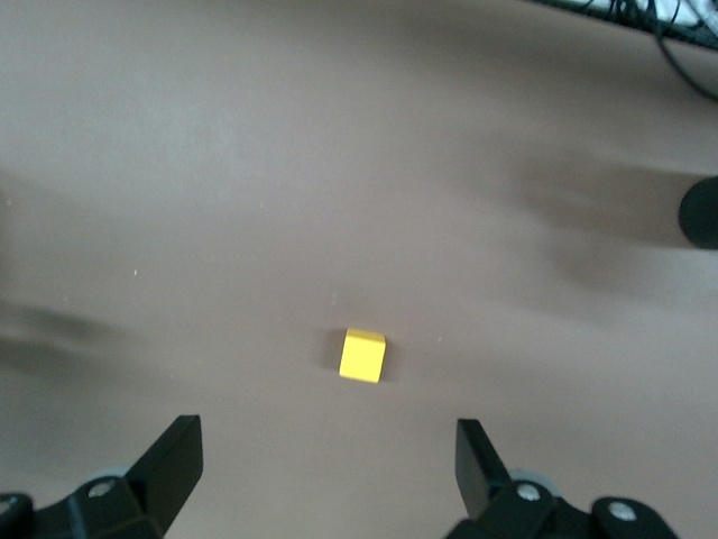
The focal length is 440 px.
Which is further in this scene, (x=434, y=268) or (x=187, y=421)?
(x=434, y=268)

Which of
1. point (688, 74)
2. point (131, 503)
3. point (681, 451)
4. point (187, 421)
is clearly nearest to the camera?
point (131, 503)

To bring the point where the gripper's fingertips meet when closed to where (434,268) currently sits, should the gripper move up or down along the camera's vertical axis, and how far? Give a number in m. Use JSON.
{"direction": "up", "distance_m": 0.063}

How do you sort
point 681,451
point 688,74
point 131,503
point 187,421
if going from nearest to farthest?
point 131,503 → point 187,421 → point 688,74 → point 681,451

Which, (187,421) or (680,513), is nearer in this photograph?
(187,421)

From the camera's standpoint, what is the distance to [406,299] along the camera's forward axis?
56.7 centimetres

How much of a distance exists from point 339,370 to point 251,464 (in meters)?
0.180

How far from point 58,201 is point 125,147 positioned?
0.114m

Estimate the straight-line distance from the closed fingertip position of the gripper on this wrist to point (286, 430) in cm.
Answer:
45.8

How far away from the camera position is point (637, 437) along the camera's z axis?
0.577m

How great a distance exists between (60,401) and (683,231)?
2.809 ft

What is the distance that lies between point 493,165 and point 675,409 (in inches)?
16.00

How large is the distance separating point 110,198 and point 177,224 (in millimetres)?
95

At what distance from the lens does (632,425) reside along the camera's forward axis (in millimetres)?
576

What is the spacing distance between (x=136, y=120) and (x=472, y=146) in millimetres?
433

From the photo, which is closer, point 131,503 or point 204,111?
point 131,503

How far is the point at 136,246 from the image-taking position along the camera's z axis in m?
0.568

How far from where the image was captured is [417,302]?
22.35 inches

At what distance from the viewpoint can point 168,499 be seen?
124 millimetres

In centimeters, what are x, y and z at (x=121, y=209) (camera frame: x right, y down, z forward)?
(-31.4, -8.1, 56.4)

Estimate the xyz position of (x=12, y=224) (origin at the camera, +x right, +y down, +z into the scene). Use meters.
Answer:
(-0.461, -0.062, 0.568)

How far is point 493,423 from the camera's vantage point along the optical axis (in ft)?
1.900

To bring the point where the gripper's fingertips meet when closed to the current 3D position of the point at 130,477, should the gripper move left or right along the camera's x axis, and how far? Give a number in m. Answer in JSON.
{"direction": "left", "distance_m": 0.050}

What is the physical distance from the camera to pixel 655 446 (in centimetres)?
57.8

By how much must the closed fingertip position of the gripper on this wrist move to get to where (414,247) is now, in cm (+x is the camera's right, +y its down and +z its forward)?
(7.9, -9.0, 39.8)

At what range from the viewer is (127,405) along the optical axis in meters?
0.586

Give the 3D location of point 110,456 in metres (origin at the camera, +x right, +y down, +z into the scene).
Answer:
(-0.346, 0.255, 0.593)
